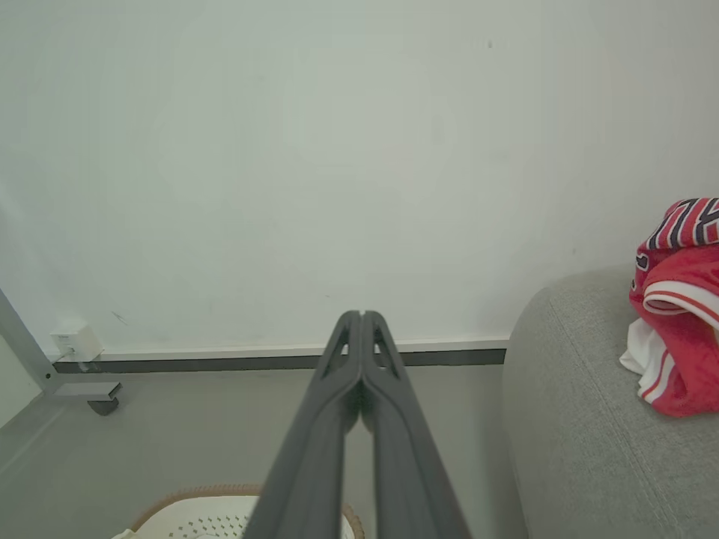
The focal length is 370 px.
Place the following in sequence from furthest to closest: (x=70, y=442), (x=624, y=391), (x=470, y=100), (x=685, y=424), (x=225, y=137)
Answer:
(x=70, y=442)
(x=225, y=137)
(x=470, y=100)
(x=624, y=391)
(x=685, y=424)

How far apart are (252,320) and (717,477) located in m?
0.793

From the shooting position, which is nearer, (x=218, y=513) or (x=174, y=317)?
(x=218, y=513)

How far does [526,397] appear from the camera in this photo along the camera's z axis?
387mm

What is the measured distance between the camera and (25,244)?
845mm

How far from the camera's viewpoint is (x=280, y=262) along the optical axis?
2.495 feet

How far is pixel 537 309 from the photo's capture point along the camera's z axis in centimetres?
43.1

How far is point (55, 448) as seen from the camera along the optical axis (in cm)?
77.0

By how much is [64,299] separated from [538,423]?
3.538 feet

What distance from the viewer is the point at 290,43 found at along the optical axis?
0.586 meters

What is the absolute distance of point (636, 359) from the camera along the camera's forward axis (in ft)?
0.895

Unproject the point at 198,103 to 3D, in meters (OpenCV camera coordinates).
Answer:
(-0.277, -0.284, 0.647)

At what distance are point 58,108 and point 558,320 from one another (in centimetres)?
90.4

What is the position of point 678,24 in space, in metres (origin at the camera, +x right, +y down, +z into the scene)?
(0.433, -0.335, 0.494)

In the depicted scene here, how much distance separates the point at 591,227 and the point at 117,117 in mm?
868

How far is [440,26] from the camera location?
1.788 feet

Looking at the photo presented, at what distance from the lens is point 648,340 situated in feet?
0.895

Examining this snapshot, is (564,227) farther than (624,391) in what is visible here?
Yes

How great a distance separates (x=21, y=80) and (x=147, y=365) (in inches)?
26.29

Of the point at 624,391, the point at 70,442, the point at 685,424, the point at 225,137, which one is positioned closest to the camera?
the point at 685,424

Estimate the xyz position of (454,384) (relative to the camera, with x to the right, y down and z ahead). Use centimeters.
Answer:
(19.9, 24.3, 75.6)

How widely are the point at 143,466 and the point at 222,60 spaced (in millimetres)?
761
